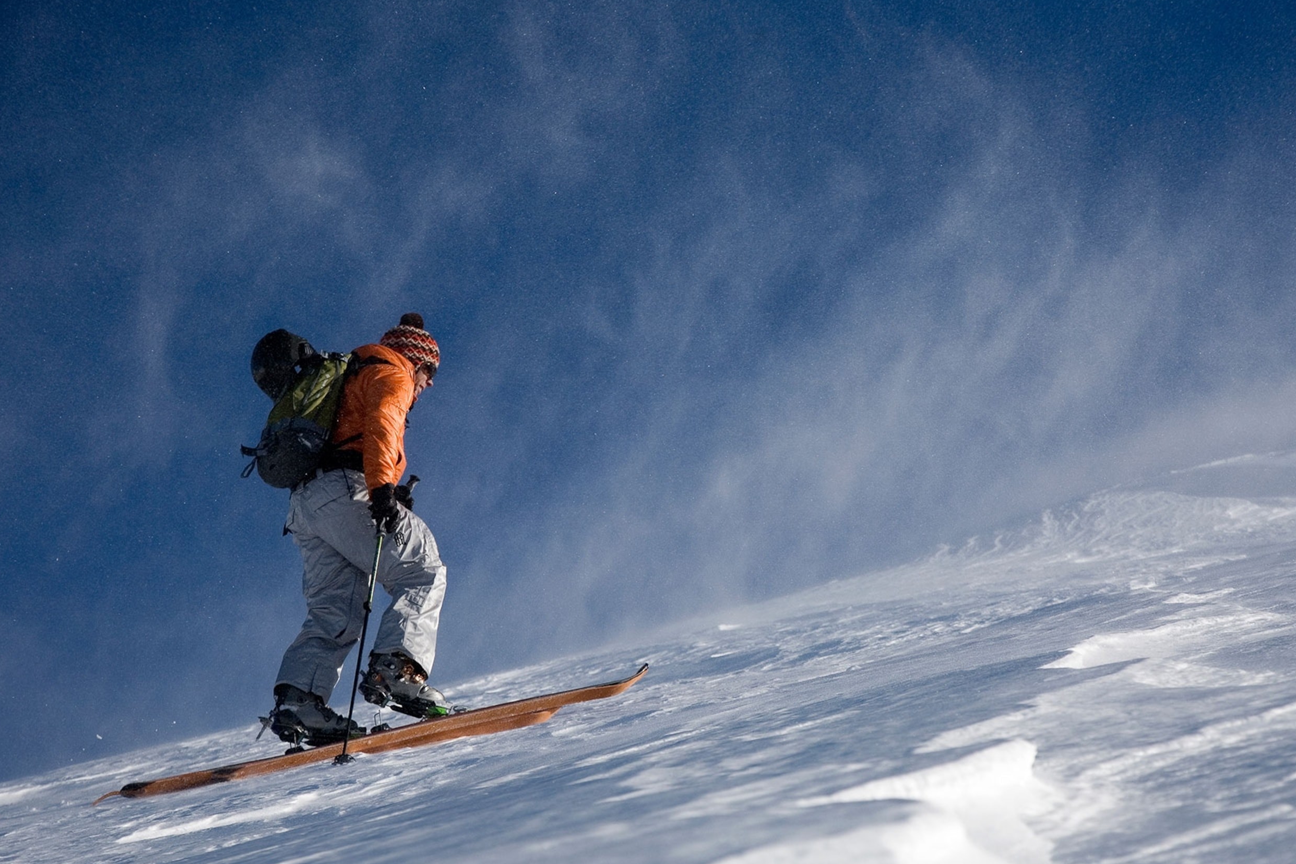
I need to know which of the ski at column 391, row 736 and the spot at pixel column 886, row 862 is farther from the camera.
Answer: The ski at column 391, row 736
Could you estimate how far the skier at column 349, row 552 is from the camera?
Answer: 3.81 metres
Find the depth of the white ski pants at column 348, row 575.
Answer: 3.89 metres
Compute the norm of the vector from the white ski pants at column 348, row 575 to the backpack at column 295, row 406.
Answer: 0.71 metres
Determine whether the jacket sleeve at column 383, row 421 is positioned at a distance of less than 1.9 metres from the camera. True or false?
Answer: False
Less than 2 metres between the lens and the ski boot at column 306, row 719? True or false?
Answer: False
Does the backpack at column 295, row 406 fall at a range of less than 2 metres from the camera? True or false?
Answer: False
